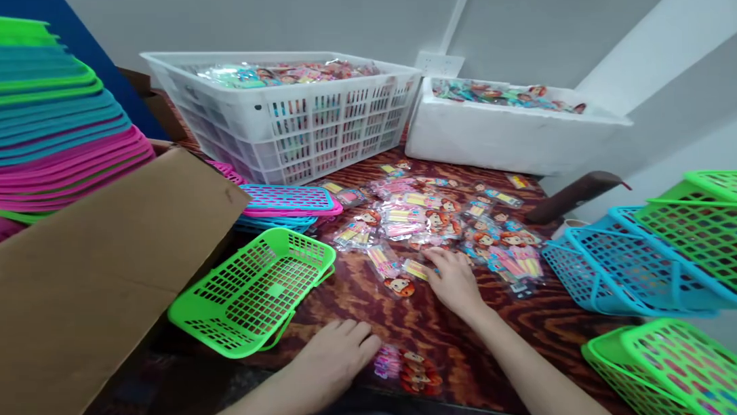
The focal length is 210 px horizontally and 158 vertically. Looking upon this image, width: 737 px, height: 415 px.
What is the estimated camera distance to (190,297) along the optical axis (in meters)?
0.269

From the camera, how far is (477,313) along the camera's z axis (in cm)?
29.3

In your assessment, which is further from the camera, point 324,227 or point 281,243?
point 324,227

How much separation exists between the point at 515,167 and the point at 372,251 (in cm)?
67.3

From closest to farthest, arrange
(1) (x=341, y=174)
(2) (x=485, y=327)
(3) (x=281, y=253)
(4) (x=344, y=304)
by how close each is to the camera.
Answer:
(2) (x=485, y=327)
(4) (x=344, y=304)
(3) (x=281, y=253)
(1) (x=341, y=174)

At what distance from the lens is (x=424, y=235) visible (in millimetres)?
487

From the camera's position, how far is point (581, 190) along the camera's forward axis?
489 millimetres

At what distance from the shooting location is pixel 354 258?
438mm

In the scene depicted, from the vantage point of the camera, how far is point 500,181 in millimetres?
748

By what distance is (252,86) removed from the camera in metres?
0.421

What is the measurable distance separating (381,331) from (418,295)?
10.6 centimetres

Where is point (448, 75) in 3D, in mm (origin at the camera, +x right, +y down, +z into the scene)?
(303, -673, 854)

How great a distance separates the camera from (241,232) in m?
0.454

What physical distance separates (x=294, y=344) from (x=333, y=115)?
0.602m

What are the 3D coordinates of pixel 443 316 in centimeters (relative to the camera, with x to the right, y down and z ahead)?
(13.2, 25.6, 37.5)

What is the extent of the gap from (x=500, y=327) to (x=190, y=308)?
414 millimetres

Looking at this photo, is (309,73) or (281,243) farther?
(309,73)

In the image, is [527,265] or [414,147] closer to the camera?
[527,265]

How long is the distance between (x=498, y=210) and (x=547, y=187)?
49.7cm

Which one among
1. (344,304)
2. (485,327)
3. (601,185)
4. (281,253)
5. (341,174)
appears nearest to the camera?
(485,327)

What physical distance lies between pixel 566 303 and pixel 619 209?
0.841ft

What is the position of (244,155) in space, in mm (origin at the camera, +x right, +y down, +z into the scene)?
(-276, -152, 460)

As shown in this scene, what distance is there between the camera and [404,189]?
59.4cm
